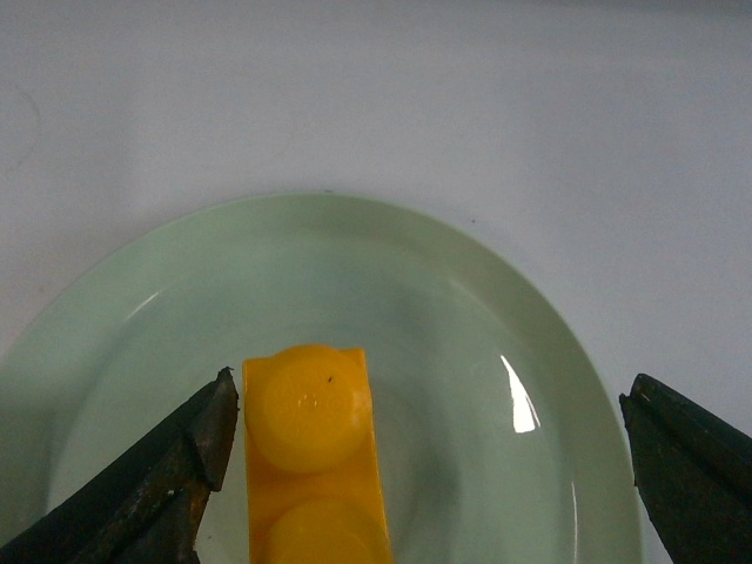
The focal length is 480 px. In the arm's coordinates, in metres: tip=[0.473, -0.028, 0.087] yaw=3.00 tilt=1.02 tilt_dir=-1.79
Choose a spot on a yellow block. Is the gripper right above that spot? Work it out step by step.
Yellow block: at (311, 460)
Going straight down, the gripper lands at: (398, 446)
Error right in the image ≈ -0.024 m
Error up in the image ≈ -0.011 m
Image right, in the arm's axes = (cos(yaw), sin(yaw)) = (cos(3.00), sin(3.00)) = (-0.990, 0.141)
Image up, in the arm's axes = (-sin(yaw), cos(yaw)) = (-0.141, -0.990)
Move = error right × image right + error up × image up = -0.024 × (-0.990, 0.141) + (-0.011) × (-0.141, -0.990) = (0.025, 0.008) m
Goal = tip + move = (0.473, -0.028) + (0.025, 0.008) = (0.498, -0.020) m
Length of the move = √(0.025² + 0.008²) = 0.026 m
Lined up (within 0.02 m)? 0.026 ≥ 0.02, so no
